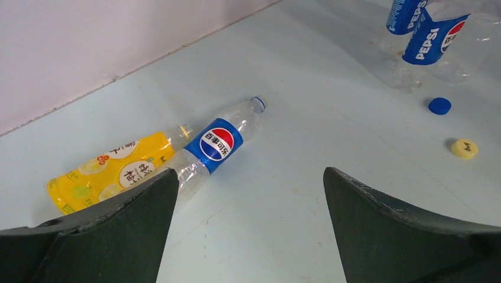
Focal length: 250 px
range the small blue cap @ x=439, y=106 to the yellow-orange bottle @ x=103, y=177: 21.3 inches
the small blue cap @ x=439, y=106 aperture needed: 1.2 inches
spatial distance the small yellow cap @ x=465, y=148 to the blue Pepsi label @ x=406, y=22: 9.0 inches
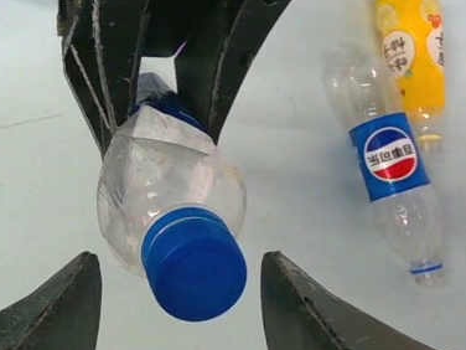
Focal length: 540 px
range the yellow-orange bottle @ x=408, y=16 to the blue label @ x=383, y=137: 5.8 inches
the blue cap @ x=193, y=261 aperture needed: 1.1 inches
spatial distance the blue cap @ x=193, y=261 to the Pepsi bottle @ x=361, y=89: 18.5 inches
